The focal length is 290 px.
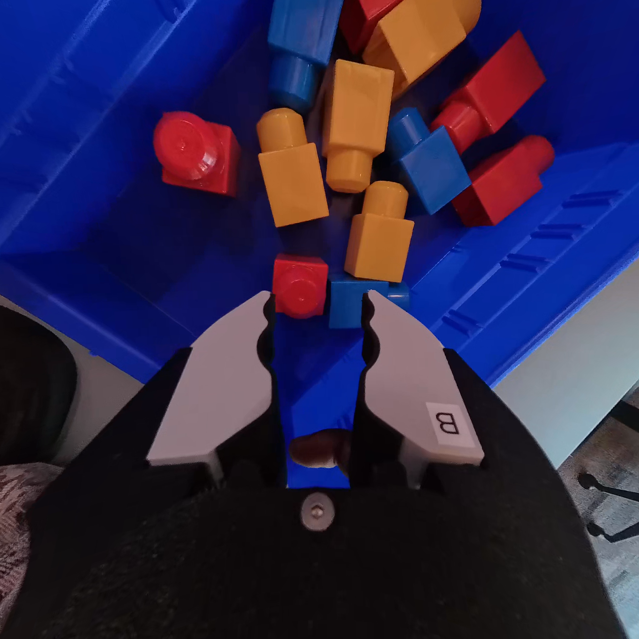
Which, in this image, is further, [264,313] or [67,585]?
[264,313]

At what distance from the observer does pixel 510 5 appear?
0.144 m

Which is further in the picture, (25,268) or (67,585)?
(25,268)

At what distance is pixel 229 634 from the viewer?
39 mm

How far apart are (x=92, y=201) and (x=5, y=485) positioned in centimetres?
18.2

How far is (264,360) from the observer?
101 mm

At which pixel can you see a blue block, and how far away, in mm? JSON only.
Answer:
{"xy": [345, 299], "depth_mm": 181}

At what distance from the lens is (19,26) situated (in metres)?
0.080

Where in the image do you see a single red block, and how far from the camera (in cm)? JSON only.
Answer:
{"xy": [301, 286], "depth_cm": 15.0}

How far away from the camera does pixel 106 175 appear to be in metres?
0.150

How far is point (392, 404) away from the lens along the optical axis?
7.5 cm

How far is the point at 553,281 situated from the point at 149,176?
228mm

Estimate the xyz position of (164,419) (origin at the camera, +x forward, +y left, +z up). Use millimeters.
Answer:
(71, 37, -24)

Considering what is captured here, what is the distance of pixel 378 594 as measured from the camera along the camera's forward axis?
0.042 m

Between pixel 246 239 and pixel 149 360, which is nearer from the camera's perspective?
pixel 149 360

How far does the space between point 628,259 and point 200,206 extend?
221mm

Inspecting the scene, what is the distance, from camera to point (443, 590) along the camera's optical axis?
0.140 ft

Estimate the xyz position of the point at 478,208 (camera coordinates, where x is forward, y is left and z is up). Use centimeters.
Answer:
(17.9, -10.1, 7.1)

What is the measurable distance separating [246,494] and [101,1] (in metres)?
0.150

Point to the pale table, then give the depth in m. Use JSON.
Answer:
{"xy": [573, 341], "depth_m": 0.259}
